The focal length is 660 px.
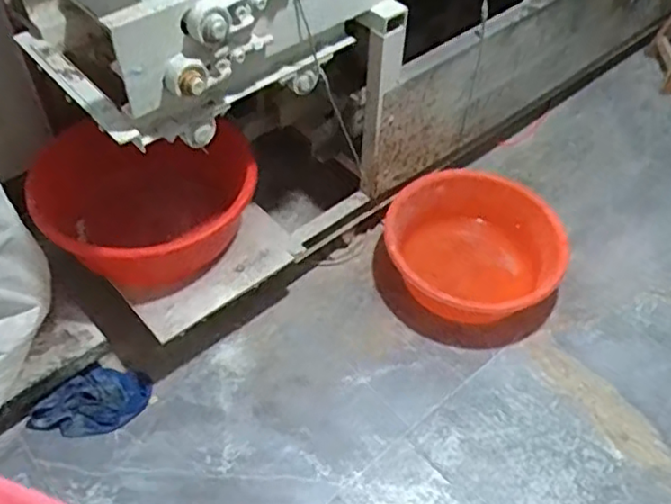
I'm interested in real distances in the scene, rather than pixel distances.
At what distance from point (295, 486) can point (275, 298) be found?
0.429 m

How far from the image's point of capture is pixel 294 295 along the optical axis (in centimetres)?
153.1

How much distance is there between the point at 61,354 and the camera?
1300mm

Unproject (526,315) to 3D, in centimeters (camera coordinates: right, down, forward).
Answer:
(42.4, 14.1, 147.0)

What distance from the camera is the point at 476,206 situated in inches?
61.75

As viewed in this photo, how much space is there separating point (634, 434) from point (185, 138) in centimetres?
104.4

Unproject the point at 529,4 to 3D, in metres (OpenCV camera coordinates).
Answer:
(0.448, -0.573, 1.531)

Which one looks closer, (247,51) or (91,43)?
(247,51)

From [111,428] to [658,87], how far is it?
1.792 metres

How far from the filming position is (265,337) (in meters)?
1.465

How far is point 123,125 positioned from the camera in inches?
41.51

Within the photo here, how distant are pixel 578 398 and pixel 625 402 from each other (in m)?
0.094

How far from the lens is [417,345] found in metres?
1.483

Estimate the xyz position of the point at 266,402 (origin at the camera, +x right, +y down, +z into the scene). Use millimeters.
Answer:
(-142, 312, 1371)

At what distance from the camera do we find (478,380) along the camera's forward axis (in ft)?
4.647

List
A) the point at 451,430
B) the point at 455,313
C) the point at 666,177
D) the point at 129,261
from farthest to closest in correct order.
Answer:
the point at 666,177
the point at 455,313
the point at 451,430
the point at 129,261

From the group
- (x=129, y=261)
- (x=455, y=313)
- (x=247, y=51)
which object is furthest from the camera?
(x=455, y=313)

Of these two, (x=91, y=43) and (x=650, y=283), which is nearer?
(x=91, y=43)

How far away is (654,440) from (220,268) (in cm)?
94.6

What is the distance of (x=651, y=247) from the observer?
5.271 feet

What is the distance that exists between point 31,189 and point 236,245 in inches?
17.27

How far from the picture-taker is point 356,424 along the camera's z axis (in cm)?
134.3

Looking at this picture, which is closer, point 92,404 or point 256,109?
point 92,404
